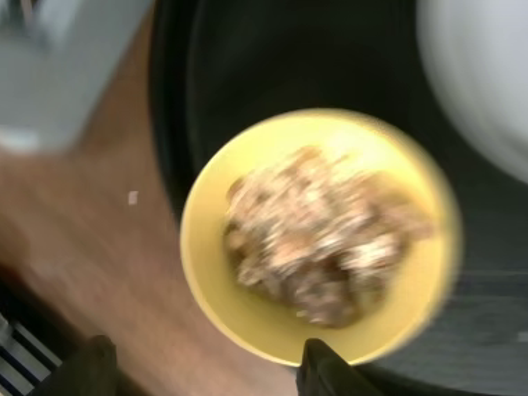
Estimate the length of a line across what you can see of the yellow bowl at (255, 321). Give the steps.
Real size ≈ 14.3 cm
Edges: (180, 240), (459, 233)
Size in pixels = sqrt((459 - 180)^2 + (240 - 233)^2) = 279 px
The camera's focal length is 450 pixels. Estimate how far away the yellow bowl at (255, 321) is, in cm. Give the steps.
Distance = focal length * real size / size in pixels = 450 * 14.3 / 279 = 23.1 cm
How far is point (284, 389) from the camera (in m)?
0.273
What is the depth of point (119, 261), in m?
0.291
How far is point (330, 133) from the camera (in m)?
0.203
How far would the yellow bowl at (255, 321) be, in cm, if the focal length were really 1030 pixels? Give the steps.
Distance = focal length * real size / size in pixels = 1030 * 14.3 / 279 = 52.8 cm
